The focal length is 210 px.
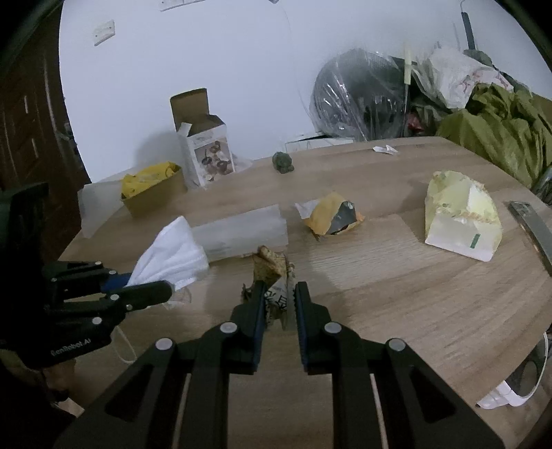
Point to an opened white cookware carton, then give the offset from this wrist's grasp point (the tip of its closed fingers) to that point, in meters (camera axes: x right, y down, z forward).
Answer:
(205, 152), offset (-0.160, -0.204, 0.281)

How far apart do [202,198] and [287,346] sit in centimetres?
34.2

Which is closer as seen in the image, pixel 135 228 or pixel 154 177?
pixel 135 228

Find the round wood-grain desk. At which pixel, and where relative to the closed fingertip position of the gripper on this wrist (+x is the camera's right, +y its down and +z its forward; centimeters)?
[396,276], offset (11.3, 0.8, 5.0)

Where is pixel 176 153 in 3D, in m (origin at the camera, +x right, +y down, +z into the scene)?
(-0.367, -0.275, 0.655)

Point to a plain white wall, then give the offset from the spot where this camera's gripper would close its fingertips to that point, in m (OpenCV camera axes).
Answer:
[224,69], offset (-0.186, -0.581, 0.416)

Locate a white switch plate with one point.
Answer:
(103, 31)

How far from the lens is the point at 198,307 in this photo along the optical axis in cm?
19.7

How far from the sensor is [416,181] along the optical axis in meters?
0.306

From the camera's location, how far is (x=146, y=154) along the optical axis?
0.613 m

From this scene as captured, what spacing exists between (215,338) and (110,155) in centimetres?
81.7

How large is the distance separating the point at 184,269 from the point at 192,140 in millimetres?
327

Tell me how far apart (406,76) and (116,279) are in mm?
951

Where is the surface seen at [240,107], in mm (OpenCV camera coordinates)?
(-135, -432, 648)

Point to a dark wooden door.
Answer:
(31, 137)

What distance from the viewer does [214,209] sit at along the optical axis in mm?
357

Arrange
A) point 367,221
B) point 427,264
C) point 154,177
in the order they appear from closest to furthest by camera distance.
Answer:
point 427,264
point 367,221
point 154,177

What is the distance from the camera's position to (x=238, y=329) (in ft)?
0.252

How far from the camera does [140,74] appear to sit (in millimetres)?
439

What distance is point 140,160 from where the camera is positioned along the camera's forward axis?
614 mm

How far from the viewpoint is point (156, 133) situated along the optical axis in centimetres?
58.7

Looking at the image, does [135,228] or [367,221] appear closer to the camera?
[367,221]
